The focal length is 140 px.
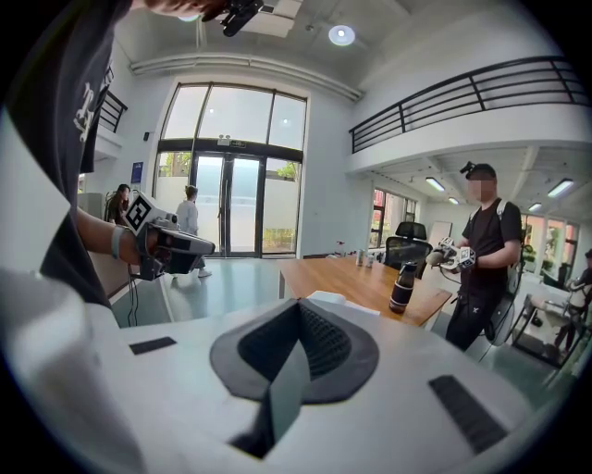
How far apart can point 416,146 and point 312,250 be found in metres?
3.120

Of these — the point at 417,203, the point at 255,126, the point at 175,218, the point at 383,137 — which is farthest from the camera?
the point at 417,203

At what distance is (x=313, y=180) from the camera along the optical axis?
3.306 m

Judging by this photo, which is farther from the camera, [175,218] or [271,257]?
[271,257]

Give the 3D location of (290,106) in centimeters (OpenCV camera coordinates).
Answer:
(-21.7, -340.7, 307.1)

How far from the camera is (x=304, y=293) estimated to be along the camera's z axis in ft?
2.434

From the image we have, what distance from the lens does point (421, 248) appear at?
1.224 metres

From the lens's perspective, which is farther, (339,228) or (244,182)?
(339,228)

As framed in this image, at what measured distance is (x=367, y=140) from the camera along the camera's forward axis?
2.891 metres

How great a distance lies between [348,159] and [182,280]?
4646 millimetres

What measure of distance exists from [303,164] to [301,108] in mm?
1752

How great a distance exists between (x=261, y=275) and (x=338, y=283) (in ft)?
6.804

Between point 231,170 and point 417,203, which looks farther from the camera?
point 417,203

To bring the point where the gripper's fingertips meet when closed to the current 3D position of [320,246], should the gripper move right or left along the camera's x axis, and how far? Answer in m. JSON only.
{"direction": "right", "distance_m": 0.578}

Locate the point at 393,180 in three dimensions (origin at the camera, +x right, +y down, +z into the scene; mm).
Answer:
(3358, -1793, 4247)

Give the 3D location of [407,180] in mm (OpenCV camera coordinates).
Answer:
(3690, -1718, 3897)

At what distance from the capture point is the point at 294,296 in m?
0.712

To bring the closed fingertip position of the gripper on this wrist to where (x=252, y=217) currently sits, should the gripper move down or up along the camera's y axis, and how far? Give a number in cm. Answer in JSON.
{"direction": "up", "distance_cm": 40.2}

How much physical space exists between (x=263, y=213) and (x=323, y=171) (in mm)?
1833

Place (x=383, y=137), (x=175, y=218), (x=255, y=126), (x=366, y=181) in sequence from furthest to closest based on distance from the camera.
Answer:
(x=366, y=181)
(x=255, y=126)
(x=383, y=137)
(x=175, y=218)

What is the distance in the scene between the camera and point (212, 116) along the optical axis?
2464 mm

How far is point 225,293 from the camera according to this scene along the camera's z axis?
75.27 inches

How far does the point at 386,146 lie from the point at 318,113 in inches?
80.95

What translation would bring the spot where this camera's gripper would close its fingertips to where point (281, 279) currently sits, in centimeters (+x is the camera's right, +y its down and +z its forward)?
(-15.1, 38.4, 113.3)

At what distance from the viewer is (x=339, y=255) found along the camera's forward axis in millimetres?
3689

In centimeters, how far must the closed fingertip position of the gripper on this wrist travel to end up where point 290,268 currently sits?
101.5

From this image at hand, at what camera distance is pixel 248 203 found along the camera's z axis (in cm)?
317.8
